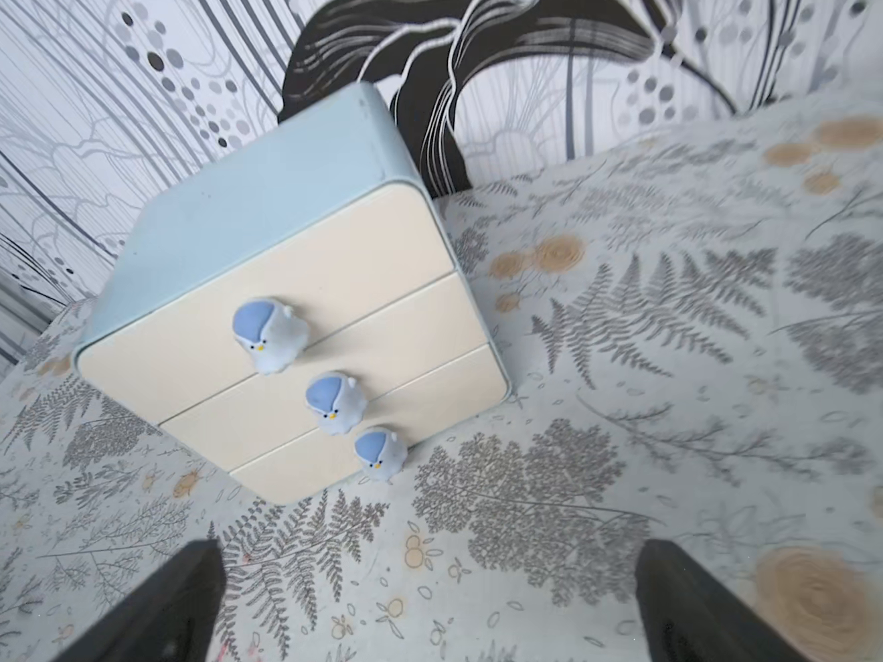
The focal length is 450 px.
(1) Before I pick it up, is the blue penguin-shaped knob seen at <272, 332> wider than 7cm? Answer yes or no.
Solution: No
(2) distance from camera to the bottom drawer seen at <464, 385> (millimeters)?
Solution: Around 264mm
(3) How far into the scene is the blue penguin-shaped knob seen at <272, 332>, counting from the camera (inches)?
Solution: Around 7.2in
